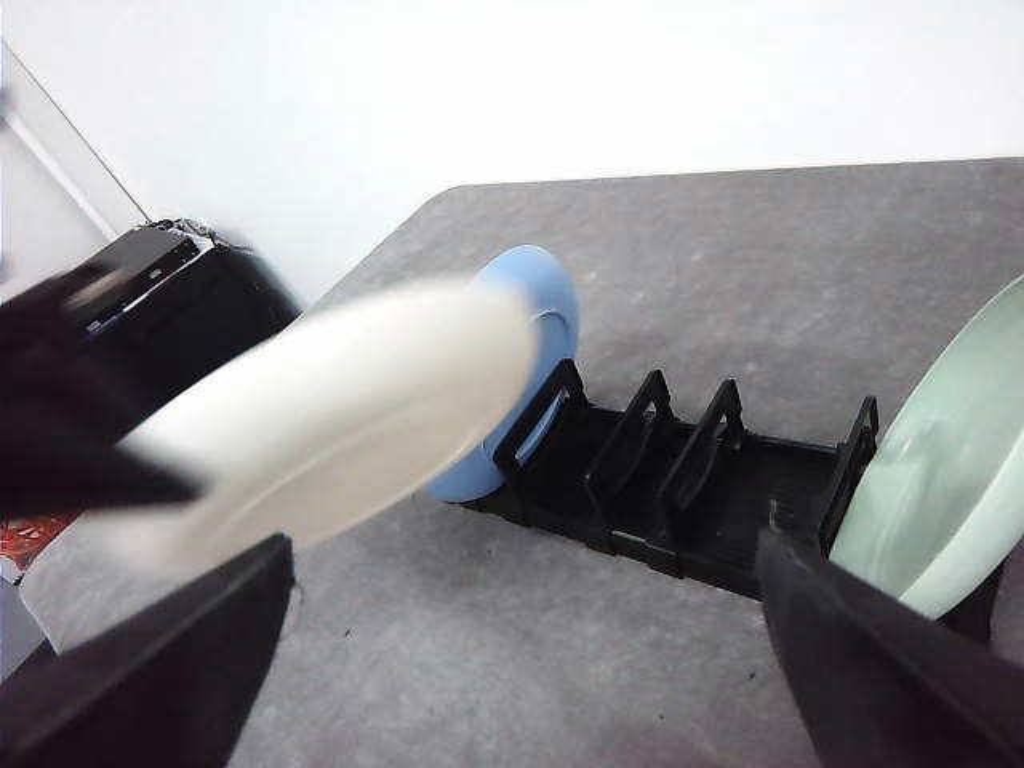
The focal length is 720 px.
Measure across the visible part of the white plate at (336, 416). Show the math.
Real size ≈ 9.5 cm
Opposite edges: (264, 342), (364, 517)
Size in pixels = √((364 - 264)² + (517 - 342)²) = 202 px
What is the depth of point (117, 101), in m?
1.553
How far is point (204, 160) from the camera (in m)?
1.523
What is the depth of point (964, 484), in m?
0.381
